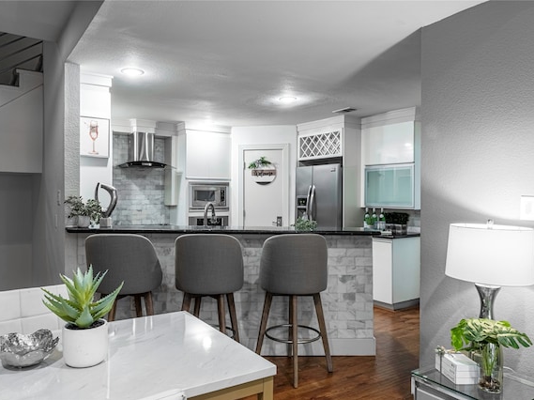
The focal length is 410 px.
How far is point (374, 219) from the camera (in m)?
5.398
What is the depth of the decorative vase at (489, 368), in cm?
174.8
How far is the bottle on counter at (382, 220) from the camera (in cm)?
532.4
